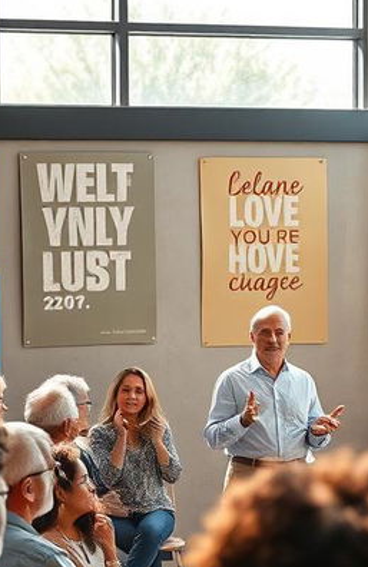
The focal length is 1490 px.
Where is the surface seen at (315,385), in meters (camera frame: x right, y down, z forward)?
(0.76, 0.59, 8.57)

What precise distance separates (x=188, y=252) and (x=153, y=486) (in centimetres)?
209

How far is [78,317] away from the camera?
8.39 m

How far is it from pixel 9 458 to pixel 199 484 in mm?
5140

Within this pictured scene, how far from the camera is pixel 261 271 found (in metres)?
8.66

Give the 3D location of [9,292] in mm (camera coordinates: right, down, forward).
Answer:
(-962, 55, 8318)

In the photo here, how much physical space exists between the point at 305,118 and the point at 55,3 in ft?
5.08

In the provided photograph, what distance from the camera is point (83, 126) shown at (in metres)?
8.39

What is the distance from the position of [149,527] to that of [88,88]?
9.46ft

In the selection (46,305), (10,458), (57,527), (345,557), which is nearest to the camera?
(345,557)

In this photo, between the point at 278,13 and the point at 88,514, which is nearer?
the point at 88,514

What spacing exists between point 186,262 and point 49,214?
831mm

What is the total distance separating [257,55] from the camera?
346 inches

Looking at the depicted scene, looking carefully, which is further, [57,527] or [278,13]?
[278,13]

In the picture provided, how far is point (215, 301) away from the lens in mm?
8591

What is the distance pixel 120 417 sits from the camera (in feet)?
22.5

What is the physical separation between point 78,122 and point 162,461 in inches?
93.1

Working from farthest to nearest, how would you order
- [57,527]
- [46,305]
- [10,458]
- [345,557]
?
1. [46,305]
2. [57,527]
3. [10,458]
4. [345,557]

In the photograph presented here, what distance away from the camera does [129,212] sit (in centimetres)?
850

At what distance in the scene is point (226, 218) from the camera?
8.64m

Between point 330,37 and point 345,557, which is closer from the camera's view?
point 345,557

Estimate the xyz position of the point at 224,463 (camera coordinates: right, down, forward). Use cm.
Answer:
(23, 103, 852)

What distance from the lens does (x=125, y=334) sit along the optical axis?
844 cm
